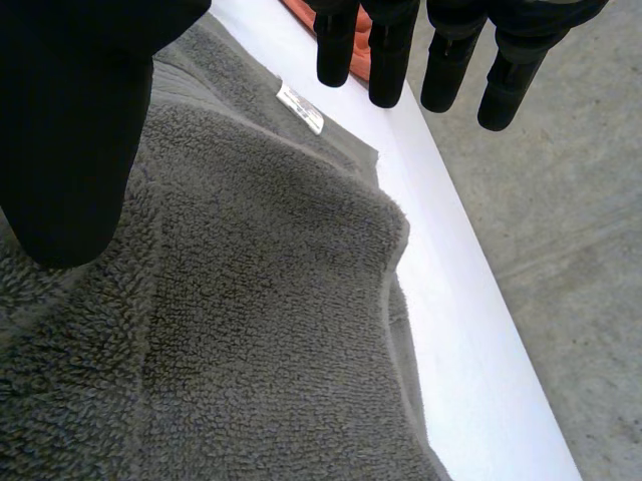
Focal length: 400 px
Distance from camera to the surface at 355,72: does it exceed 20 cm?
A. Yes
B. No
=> A
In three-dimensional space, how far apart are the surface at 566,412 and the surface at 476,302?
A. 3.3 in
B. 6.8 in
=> B
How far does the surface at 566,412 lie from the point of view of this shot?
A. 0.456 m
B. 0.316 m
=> A
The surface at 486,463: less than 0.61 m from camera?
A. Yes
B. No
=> A
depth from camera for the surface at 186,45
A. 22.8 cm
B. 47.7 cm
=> A
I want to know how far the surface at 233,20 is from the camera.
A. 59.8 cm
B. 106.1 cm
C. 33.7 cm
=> C
